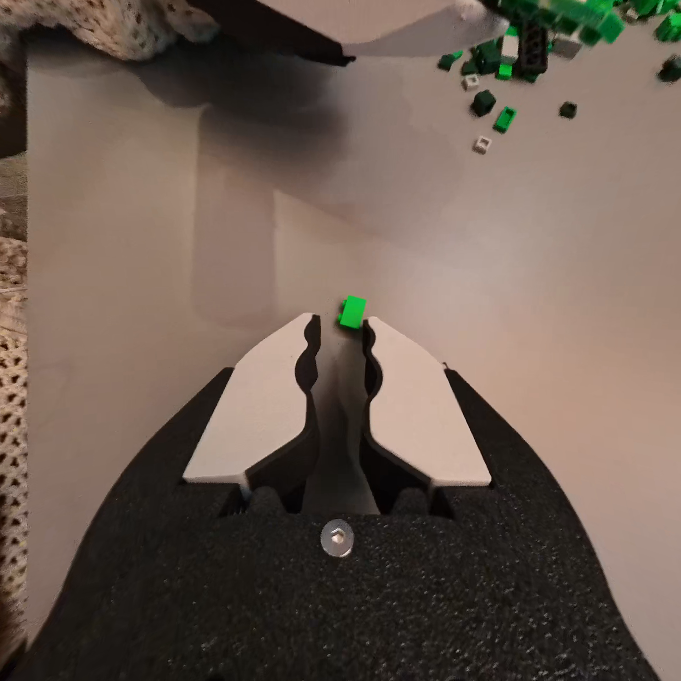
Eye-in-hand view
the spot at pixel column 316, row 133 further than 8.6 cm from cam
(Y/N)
Y.
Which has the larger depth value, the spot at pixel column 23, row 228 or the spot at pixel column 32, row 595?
The spot at pixel column 23, row 228.
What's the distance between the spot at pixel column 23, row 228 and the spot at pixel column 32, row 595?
Approximately 18.5 cm.
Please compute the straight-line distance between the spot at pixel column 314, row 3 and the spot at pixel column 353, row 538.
Approximately 16.3 cm.
